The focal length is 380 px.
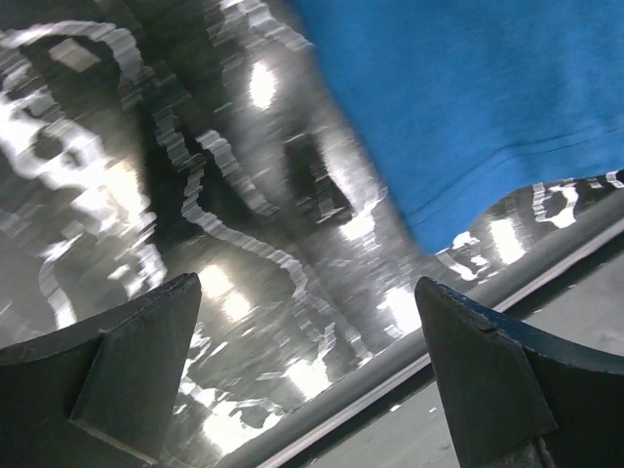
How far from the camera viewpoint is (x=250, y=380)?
8.13 inches

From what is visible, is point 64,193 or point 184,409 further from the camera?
point 184,409

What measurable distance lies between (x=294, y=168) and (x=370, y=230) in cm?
5.0

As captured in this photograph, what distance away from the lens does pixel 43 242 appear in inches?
6.15

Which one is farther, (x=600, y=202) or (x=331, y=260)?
(x=600, y=202)

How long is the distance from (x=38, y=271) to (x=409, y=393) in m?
0.21

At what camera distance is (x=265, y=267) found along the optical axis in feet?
0.60

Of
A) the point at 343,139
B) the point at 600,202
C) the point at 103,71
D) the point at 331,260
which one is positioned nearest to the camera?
the point at 103,71

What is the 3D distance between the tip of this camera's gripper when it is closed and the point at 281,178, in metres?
0.05

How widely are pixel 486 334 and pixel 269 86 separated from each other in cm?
12.2

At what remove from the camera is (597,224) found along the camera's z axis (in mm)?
242

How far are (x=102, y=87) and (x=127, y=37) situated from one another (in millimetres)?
20

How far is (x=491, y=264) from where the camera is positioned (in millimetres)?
216

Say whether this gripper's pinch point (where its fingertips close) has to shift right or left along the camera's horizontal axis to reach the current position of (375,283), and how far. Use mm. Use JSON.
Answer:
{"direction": "right", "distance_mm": 35}

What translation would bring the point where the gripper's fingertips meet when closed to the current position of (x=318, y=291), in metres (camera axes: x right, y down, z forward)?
(0.004, 0.008, 0.047)

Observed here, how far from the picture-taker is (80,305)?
169 millimetres

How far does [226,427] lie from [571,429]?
194 millimetres

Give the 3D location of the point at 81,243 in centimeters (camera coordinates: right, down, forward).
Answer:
(-9.8, 0.2, 16.0)

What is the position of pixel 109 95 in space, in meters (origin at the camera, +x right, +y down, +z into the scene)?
(-0.077, -0.054, 0.143)

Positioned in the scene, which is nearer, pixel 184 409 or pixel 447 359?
pixel 447 359

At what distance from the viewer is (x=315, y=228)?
0.18m

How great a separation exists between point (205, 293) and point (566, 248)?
22.3 cm

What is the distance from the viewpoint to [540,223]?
214mm

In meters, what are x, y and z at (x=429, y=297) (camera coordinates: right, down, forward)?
(0.042, 0.022, 0.137)

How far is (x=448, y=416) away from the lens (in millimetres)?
117

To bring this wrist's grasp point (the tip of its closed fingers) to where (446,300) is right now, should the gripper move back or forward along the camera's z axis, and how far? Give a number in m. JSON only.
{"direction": "back", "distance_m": 0.029}

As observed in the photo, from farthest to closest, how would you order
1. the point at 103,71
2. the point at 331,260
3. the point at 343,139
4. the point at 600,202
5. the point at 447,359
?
1. the point at 600,202
2. the point at 331,260
3. the point at 343,139
4. the point at 103,71
5. the point at 447,359
